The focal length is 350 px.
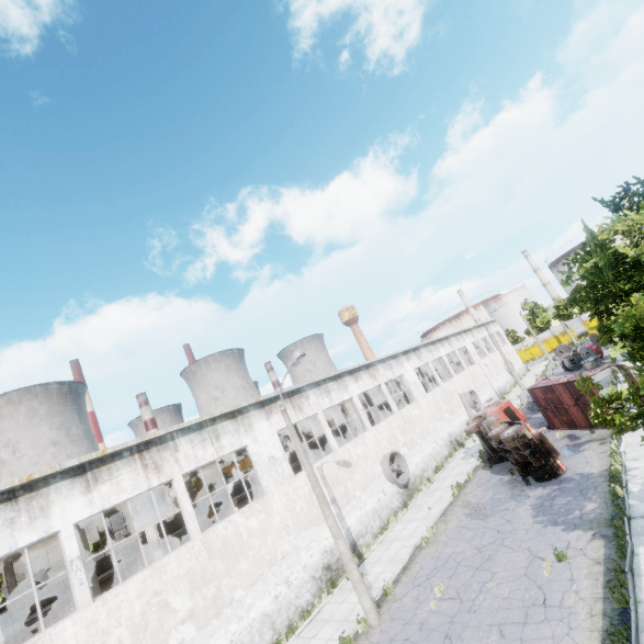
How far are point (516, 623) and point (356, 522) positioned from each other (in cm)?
1121

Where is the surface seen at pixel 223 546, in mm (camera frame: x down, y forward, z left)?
(9768, 14941, 4266)

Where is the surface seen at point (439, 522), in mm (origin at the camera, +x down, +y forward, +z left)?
(10839, 18742, -6283)

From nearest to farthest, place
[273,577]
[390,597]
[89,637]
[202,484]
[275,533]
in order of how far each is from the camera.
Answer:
[89,637] < [390,597] < [273,577] < [275,533] < [202,484]

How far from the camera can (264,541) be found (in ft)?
53.2

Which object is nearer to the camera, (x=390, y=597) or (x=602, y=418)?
(x=602, y=418)

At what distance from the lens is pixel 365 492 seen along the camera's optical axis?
21.9 meters

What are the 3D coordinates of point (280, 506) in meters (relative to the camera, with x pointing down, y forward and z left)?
(9.41, 17.61, 2.12)

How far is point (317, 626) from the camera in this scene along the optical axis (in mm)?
14492

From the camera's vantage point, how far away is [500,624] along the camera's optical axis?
10247 mm

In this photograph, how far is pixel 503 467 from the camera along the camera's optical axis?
22138mm

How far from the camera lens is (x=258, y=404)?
19817mm

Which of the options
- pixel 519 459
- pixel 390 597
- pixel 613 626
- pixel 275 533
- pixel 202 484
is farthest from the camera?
pixel 202 484

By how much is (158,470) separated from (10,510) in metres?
4.77

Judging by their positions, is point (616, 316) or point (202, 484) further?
point (202, 484)

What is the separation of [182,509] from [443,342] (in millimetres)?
33941

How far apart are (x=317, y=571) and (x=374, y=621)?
505 centimetres

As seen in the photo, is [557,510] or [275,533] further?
[275,533]

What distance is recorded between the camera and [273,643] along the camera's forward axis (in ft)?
47.2

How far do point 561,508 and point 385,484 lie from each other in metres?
10.9

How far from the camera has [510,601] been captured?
35.9ft

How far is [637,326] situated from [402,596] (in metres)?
12.9

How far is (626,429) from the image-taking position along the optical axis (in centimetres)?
836
